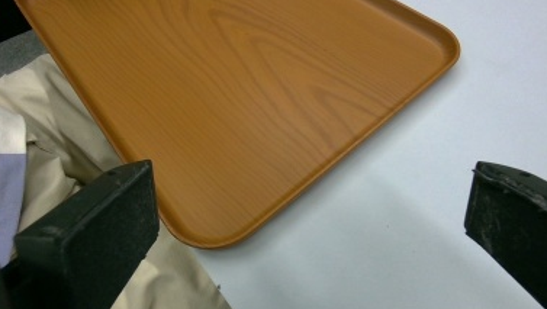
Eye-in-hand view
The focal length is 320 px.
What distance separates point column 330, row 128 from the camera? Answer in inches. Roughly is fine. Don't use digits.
nine inches
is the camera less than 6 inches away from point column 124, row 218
yes
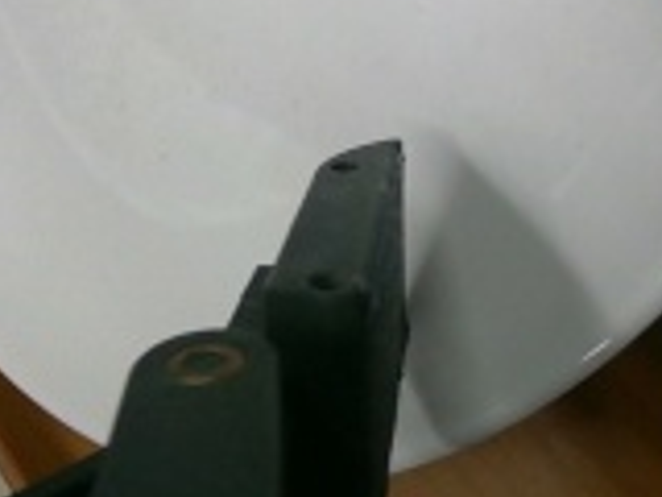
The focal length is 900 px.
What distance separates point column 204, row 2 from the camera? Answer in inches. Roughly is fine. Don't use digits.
five inches
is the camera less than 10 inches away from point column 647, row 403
yes
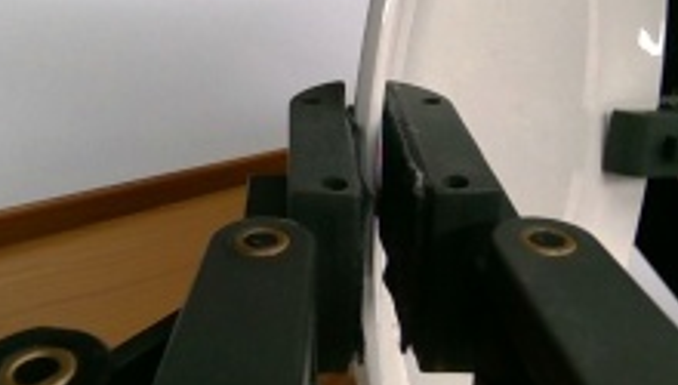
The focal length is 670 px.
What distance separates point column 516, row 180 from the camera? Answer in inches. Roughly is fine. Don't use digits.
eight inches
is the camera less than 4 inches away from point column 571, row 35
no
